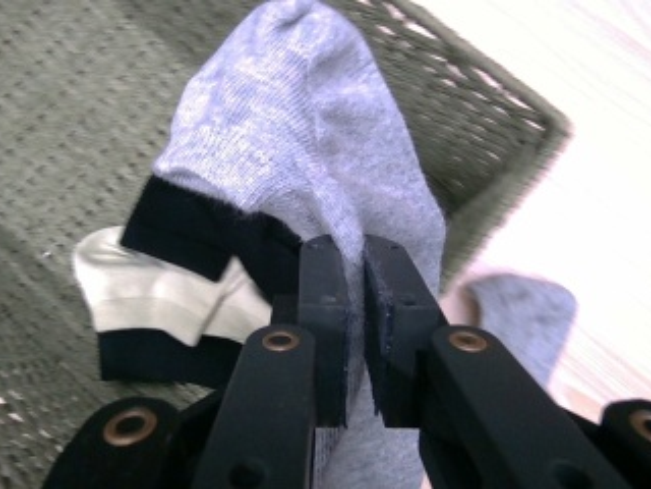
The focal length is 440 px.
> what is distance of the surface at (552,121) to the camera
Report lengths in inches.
Approximately 7.0 inches.
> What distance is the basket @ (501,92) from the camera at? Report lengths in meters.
Approximately 0.187 meters.
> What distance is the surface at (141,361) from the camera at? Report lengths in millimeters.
Approximately 256 millimeters.
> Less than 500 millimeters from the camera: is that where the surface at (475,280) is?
Yes.
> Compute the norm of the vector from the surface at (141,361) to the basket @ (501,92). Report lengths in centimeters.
Approximately 23.6 centimeters.
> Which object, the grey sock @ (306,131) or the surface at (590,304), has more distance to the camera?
The surface at (590,304).
